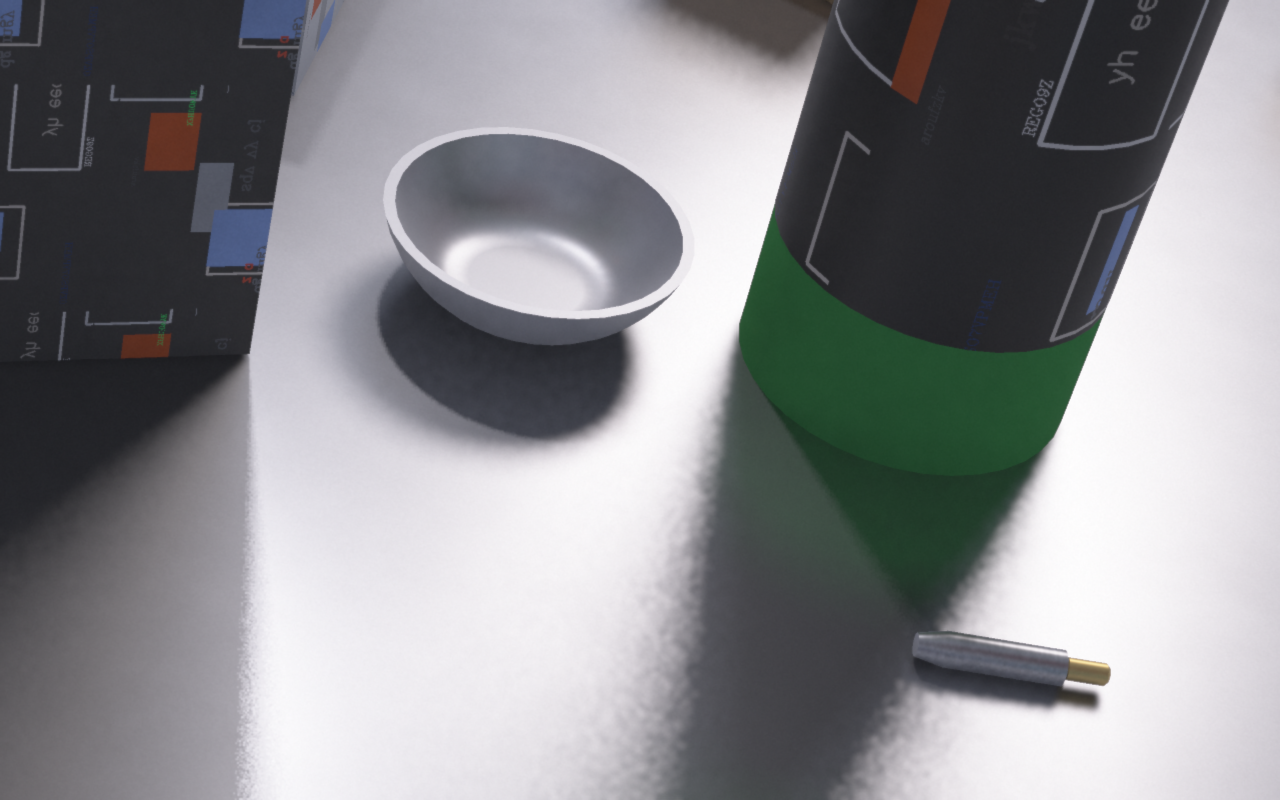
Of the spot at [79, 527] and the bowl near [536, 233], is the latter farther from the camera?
yep
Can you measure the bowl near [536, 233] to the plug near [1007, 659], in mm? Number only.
178
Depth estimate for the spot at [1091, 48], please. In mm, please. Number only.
629
